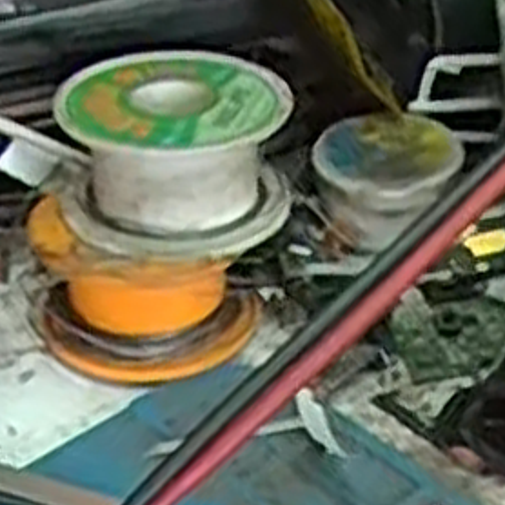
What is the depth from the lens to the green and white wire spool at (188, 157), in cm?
30.1
